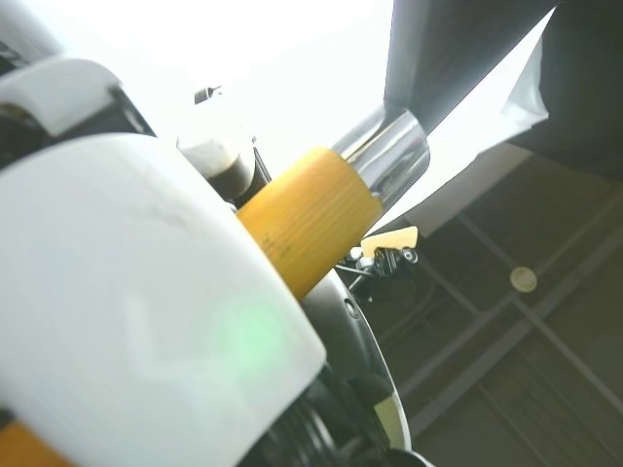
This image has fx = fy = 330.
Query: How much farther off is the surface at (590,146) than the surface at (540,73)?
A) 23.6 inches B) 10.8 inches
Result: B
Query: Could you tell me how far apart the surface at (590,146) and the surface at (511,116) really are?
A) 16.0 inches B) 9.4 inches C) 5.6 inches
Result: A
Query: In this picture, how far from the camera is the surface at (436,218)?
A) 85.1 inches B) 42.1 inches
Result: A
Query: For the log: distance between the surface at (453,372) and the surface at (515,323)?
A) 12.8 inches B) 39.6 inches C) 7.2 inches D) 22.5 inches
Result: D
